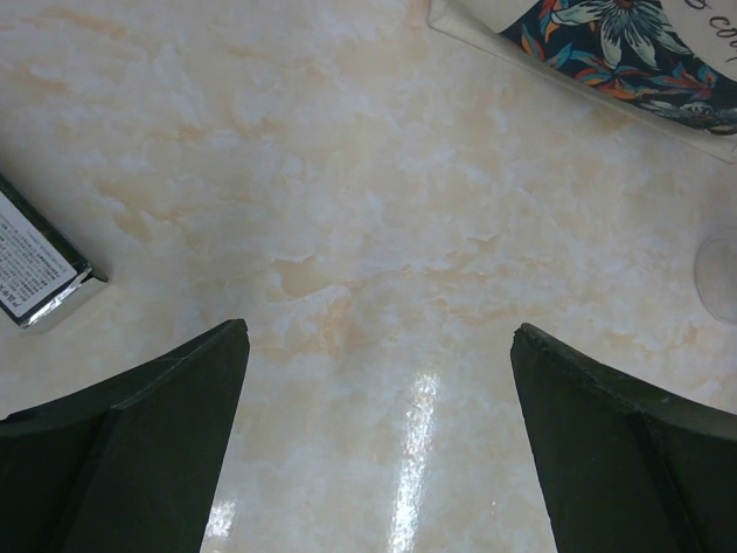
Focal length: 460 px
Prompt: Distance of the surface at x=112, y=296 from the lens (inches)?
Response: 11.3 inches

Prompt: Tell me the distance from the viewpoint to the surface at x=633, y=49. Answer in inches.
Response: 11.6 inches

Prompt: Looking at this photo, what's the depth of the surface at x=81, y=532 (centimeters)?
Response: 7.2 centimeters

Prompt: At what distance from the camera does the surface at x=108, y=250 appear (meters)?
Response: 0.289 meters

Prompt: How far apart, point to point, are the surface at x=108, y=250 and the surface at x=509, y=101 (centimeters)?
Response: 32.8 centimeters

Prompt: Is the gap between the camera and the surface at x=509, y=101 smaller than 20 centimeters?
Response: No

